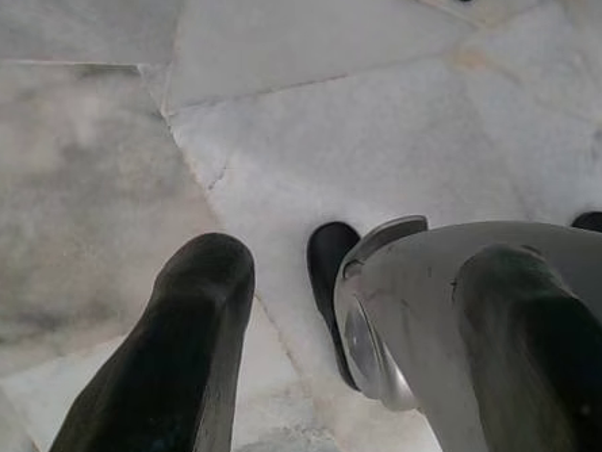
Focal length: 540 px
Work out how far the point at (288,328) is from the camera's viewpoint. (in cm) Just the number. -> 59.3
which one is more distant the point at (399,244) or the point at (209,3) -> point at (209,3)
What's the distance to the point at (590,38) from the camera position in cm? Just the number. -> 59.6
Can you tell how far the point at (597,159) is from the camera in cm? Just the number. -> 59.7
